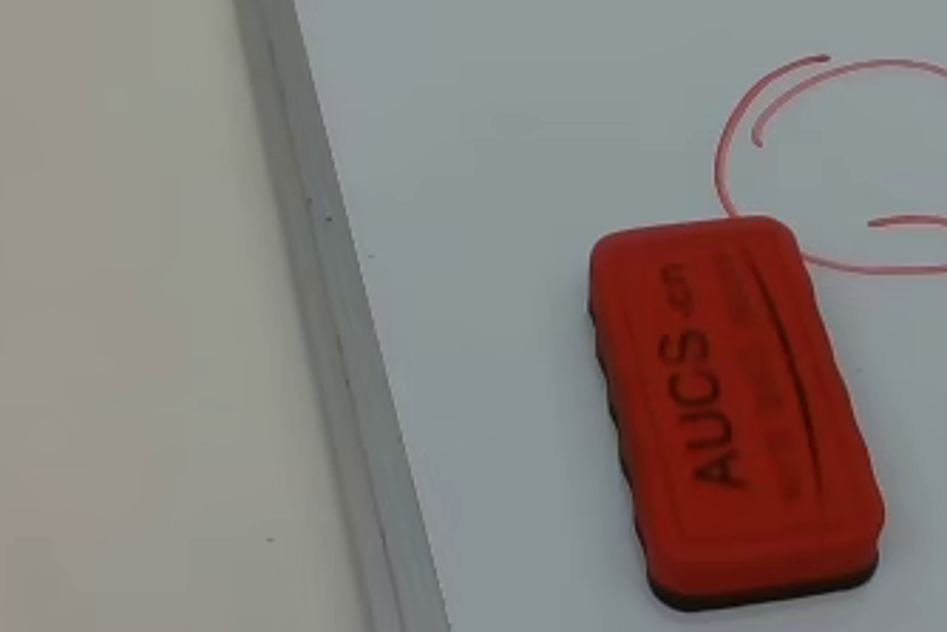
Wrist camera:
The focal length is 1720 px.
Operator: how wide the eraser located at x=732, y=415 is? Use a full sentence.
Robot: The estimated width of the eraser located at x=732, y=415 is 59 mm.
